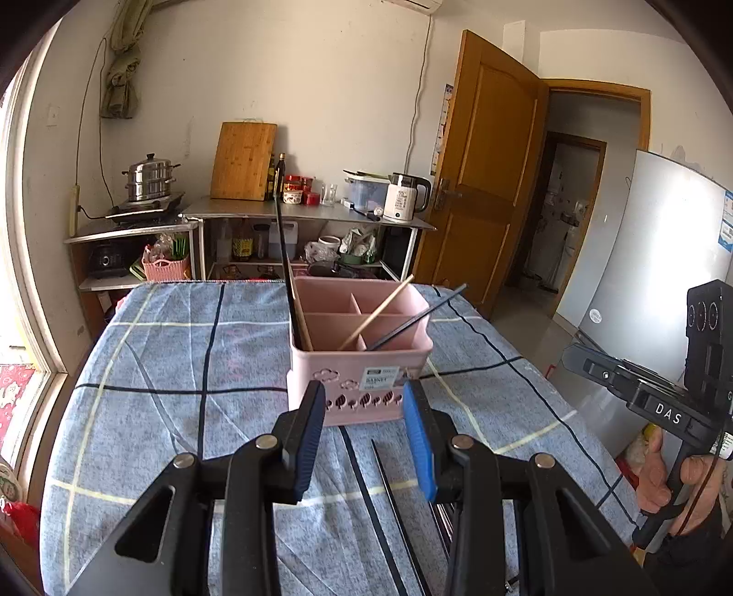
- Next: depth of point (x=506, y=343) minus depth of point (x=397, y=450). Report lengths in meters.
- 0.23 metres.
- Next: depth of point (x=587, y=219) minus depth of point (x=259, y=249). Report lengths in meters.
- 0.54 metres.
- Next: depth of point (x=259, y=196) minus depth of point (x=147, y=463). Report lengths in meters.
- 1.13 metres.
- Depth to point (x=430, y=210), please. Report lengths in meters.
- 1.40 metres.
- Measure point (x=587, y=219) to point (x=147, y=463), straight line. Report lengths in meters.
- 3.19 metres.
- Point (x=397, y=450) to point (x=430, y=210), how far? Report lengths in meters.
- 1.36 metres.
